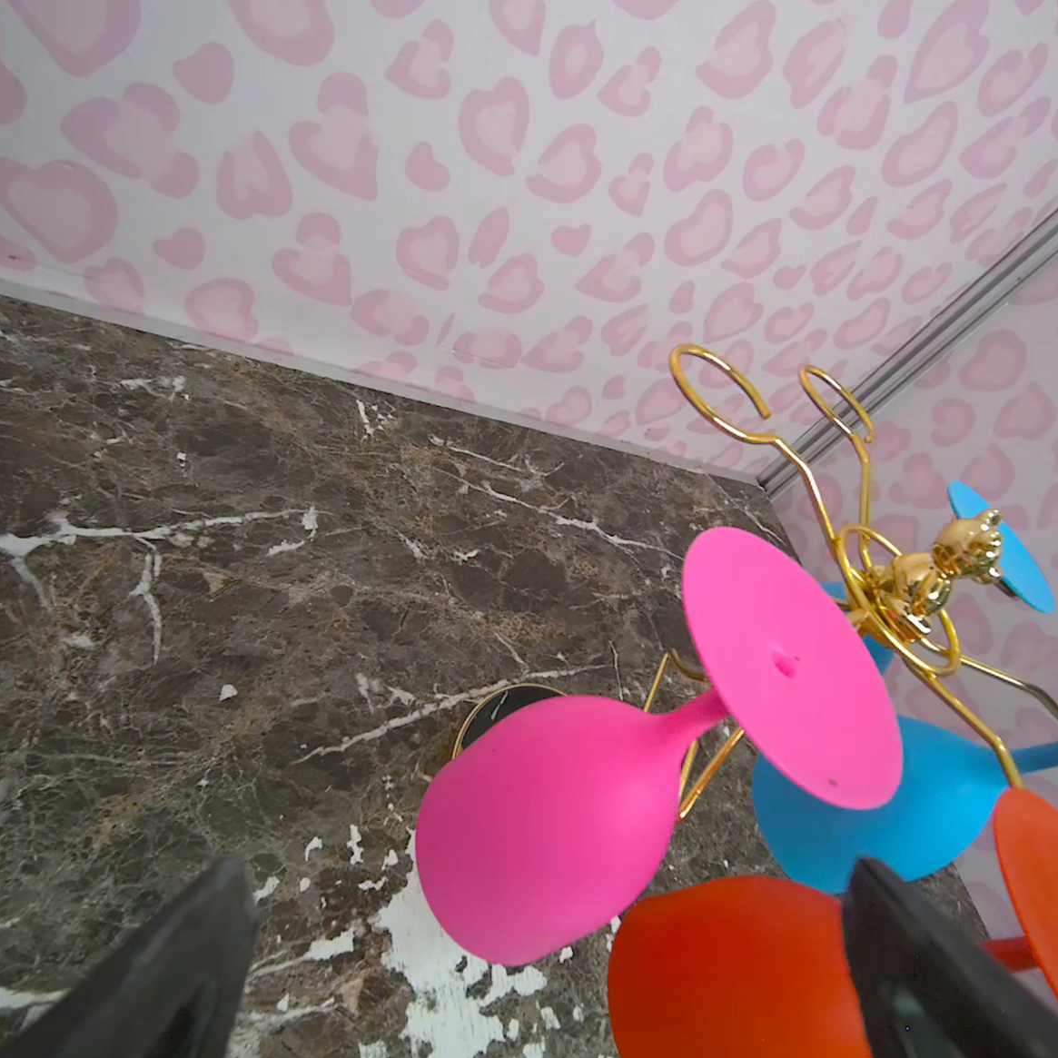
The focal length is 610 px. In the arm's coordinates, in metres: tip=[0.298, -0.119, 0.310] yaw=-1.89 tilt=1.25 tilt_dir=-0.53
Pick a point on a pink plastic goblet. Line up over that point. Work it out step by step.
Pink plastic goblet: at (543, 834)
Where the gripper would land: (198, 1056)
Gap right in the picture ≈ 0.060 m
Gap up in the picture ≈ 0.044 m
Picture right, in the arm's axes = (cos(yaw), sin(yaw)) = (cos(-1.89), sin(-1.89)) = (-0.314, -0.949)
Picture up, in the arm's axes = (-sin(yaw), cos(yaw)) = (0.949, -0.314)
Move = gap right × picture right + gap up × picture up = 0.060 × (-0.314, -0.949) + 0.044 × (0.949, -0.314) = (0.023, -0.071) m
New position = tip + move = (0.298, -0.119) + (0.023, -0.071) = (0.321, -0.190) m
Length of the move = √(0.023² + (-0.071)²) = 0.075 m
Already lined up (within 0.02 m)? 0.075 ≥ 0.02, so no
